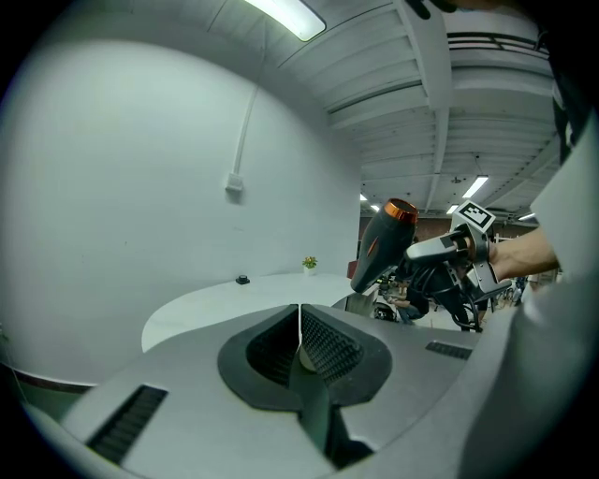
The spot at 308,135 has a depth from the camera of 110 cm.
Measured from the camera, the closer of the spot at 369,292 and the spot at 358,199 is the spot at 369,292.
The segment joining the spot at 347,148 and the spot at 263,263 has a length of 183 cm.
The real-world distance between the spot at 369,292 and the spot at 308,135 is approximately 179 cm.
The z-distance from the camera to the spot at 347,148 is 168 cm.
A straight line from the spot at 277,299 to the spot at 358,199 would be 192 cm long.
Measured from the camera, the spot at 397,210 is 19 cm away.
